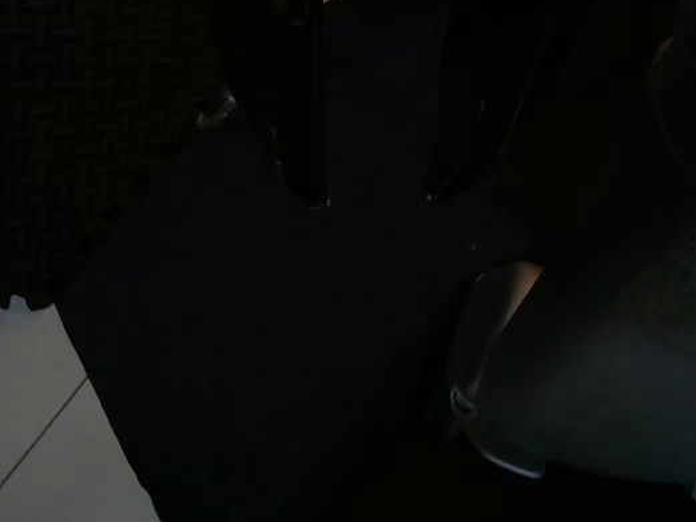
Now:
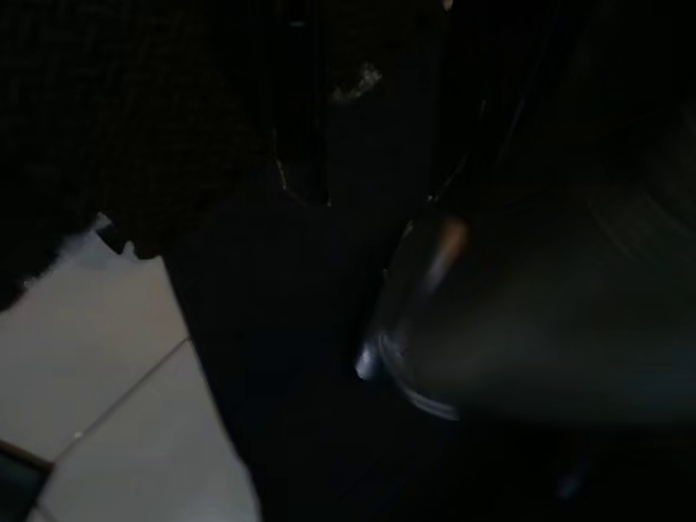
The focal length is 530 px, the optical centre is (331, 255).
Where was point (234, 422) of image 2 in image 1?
[132, 452]
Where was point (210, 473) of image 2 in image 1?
[115, 505]
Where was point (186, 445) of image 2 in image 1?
[91, 482]
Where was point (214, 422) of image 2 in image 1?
[114, 455]
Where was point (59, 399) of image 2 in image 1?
out of view
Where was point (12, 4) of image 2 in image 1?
out of view
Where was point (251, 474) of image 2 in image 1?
[152, 500]
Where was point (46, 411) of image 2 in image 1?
out of view
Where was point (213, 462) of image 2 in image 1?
[116, 495]
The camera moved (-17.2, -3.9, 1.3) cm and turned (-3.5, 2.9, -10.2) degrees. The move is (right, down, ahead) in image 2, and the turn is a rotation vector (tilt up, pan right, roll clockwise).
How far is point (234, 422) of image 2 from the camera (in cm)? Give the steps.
Same point in image 1: (132, 452)
Lens distortion: small
Corrected for the turn = (132, 452) rotated by (3.5, -2.9, 10.2) degrees = (76, 379)
Shift in x = 76 − 234 = -158 px
Pixels from centre = 76 − 331 = -255 px
Depth = (focal length × move right − pixels from centre × move ahead) ÷ shift = (530 × (-17.2) − (-255) × 1.3) ÷ (-158) = (-9116 − (-331.5)) ÷ (-158) = -8784.5 ÷ (-158) = 55.6 cm
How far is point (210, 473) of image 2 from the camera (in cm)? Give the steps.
Same point in image 1: (115, 505)
Lens distortion: small
Corrected for the turn = (115, 505) rotated by (3.5, -2.9, 10.2) degrees = (50, 428)
Shift in x = 50 − 210 = -160 px
Pixels from centre = 50 − 331 = -281 px
Depth = (focal length × move right − pixels from centre × move ahead) ÷ shift = (530 × (-17.2) − (-281) × 1.3) ÷ (-160) = (-9116 − (-365.3)) ÷ (-160) = -8750.7 ÷ (-160) = 54.7 cm
